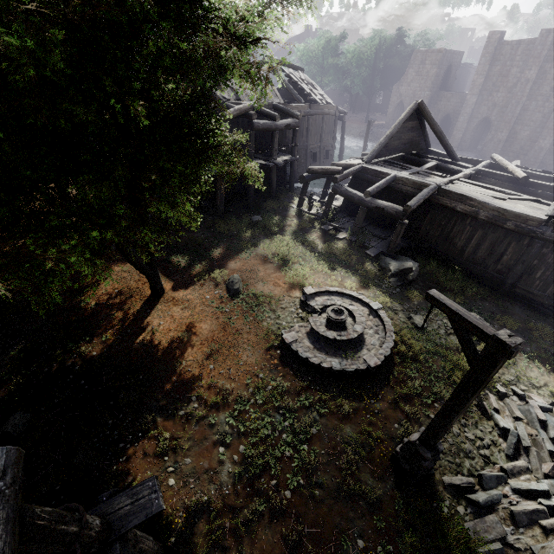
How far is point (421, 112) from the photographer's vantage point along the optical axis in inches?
691

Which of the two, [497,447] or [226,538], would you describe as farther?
[497,447]

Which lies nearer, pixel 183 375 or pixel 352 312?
pixel 183 375

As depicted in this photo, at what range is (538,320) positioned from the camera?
38.5 ft

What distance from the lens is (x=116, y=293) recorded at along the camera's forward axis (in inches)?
442

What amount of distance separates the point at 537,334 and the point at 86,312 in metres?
17.4

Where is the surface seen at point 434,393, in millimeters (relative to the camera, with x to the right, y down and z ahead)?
(4981, 3671, 8734)

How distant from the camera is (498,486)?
264 inches

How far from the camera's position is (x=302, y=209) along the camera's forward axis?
18.4 metres

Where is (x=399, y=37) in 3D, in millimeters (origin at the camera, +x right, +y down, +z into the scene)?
(18337, -35832, 41469)

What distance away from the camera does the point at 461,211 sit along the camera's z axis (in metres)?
13.3

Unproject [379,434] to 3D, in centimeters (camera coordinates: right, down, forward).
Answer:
(281, 432, 758)

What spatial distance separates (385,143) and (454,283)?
9.63 metres

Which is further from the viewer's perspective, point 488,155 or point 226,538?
point 488,155

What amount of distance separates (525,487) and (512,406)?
8.06ft

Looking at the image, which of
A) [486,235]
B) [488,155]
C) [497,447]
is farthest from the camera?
[488,155]

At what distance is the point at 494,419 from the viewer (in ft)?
26.6

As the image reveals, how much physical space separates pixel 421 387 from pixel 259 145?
18.1 m

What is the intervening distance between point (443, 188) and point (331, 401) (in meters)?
11.7

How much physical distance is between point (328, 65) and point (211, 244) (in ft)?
163

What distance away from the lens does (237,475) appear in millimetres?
6582

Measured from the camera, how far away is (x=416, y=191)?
14508 millimetres

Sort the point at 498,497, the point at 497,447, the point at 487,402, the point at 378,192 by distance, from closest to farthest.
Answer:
the point at 498,497, the point at 497,447, the point at 487,402, the point at 378,192
